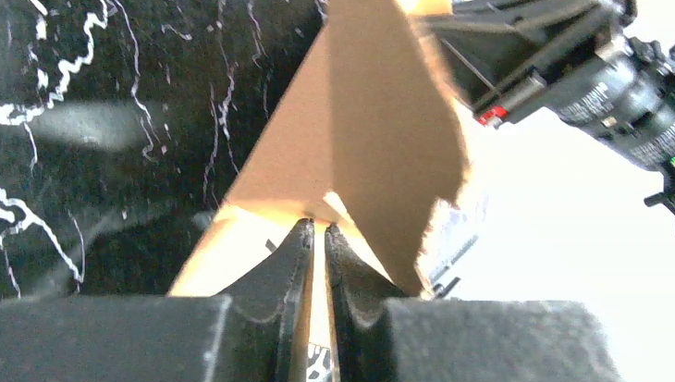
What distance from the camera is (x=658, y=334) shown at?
2.129 feet

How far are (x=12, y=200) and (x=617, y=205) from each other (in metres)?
0.75

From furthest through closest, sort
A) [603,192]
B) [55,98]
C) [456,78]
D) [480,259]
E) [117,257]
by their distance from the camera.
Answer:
[480,259] → [603,192] → [456,78] → [117,257] → [55,98]

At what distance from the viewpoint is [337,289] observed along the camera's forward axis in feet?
0.29

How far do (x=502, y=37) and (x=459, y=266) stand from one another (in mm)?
441

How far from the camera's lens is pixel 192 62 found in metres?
0.16

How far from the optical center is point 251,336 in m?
0.04

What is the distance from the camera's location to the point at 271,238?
0.565 feet

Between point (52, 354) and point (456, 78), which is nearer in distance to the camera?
point (52, 354)

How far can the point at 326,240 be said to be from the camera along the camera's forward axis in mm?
129

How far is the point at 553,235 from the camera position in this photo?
27.49 inches

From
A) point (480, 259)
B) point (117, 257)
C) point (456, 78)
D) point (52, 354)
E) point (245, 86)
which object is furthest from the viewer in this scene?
point (480, 259)

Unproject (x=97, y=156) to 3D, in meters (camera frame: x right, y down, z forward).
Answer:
(-0.085, -0.012, 0.137)

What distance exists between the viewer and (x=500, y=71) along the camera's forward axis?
0.25 metres

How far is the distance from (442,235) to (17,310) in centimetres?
50.4

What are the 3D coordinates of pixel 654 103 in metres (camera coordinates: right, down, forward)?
(0.188, -0.052, 0.240)

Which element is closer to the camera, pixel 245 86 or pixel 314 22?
pixel 245 86

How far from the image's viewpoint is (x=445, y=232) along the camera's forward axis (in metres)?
0.52

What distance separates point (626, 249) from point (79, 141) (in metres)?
0.76

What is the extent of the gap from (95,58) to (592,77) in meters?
0.24

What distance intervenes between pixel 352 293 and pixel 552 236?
72.1 cm

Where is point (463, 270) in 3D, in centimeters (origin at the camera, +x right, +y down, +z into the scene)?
(19.9, 12.6, 64.2)

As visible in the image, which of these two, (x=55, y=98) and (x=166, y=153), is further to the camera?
(x=166, y=153)
